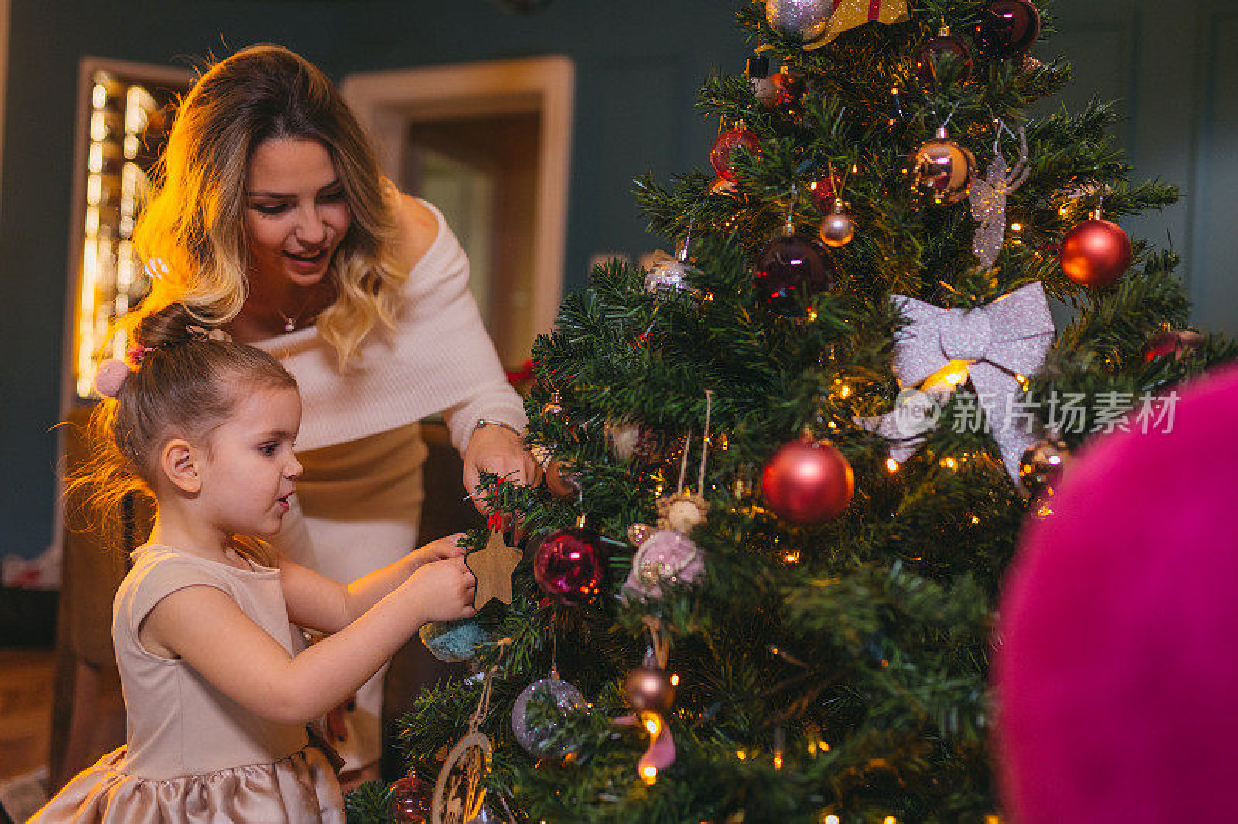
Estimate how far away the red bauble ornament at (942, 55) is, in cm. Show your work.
Edge pixels: (944, 26), (944, 86)
Actual span ≈ 5.2 cm
Span in pixels = 86 - 26 = 60 px
Focal length ≈ 950 px
Depth = focal length · actual span / span in pixels = 950 · 5.2 / 60 = 82.3 cm
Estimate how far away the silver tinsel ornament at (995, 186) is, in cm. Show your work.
Edge pixels: (1023, 127), (976, 257)
Actual span ≈ 12.2 cm
Span in pixels = √((1023 - 976)² + (257 - 127)²) = 138 px
Depth = focal length · actual span / span in pixels = 950 · 12.2 / 138 = 84.0 cm
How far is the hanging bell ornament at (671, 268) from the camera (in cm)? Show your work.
Edge pixels: (689, 231), (688, 290)
Actual span ≈ 5.5 cm
Span in pixels = √((689 - 688)² + (290 - 231)²) = 59 px
Depth = focal length · actual span / span in pixels = 950 · 5.5 / 59 = 88.6 cm
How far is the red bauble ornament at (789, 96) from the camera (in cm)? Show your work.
Edge pixels: (789, 72), (789, 119)
Actual span ≈ 4.6 cm
Span in pixels = 119 - 72 = 47 px
Depth = focal length · actual span / span in pixels = 950 · 4.6 / 47 = 93.0 cm
